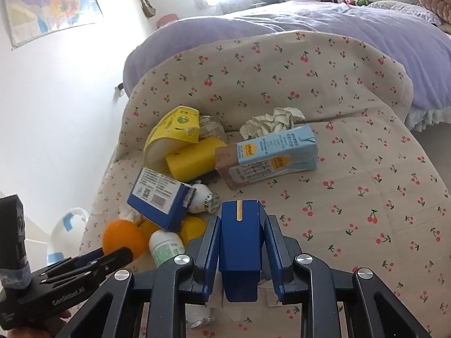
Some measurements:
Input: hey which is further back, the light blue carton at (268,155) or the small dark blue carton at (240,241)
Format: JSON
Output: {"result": "light blue carton"}
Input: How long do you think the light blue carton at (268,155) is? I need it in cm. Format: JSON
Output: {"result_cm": 11.6}
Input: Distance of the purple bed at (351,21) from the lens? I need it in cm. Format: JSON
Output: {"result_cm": 30.4}
